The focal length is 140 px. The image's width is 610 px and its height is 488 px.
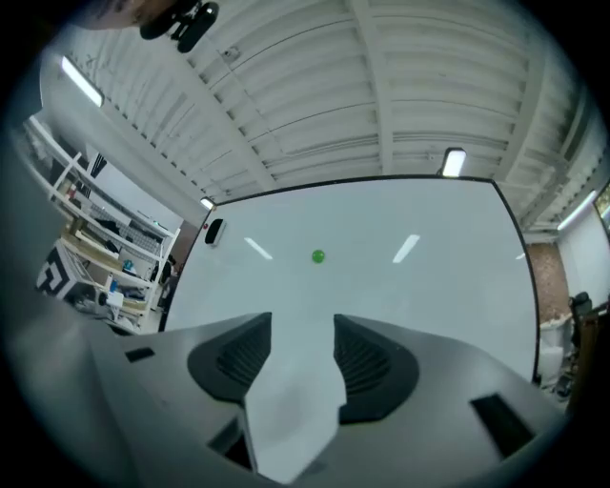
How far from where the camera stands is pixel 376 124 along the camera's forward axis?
1.095 m

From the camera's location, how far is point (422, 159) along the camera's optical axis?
1262mm

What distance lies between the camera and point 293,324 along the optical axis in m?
0.286

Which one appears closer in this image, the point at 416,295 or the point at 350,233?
the point at 416,295

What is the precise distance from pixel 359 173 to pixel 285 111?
1.118 meters

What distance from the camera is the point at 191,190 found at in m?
2.286

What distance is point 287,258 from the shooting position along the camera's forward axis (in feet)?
1.217

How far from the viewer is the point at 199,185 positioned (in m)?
2.287

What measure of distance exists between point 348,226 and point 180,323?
2.189 ft

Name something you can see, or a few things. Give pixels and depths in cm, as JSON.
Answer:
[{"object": "magnet", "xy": [318, 255], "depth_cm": 34.0}]

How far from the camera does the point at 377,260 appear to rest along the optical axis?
293 mm

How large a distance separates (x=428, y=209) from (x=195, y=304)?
2.511 ft

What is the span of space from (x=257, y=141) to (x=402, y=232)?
6.074ft

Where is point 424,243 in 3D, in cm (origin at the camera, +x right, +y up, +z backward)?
(27.0, -0.2, -27.0)

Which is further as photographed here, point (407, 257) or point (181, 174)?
point (181, 174)

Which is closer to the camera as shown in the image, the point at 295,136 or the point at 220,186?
the point at 295,136

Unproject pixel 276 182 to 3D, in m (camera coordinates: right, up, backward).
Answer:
(-0.414, 0.903, -2.046)

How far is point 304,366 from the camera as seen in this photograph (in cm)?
23.6
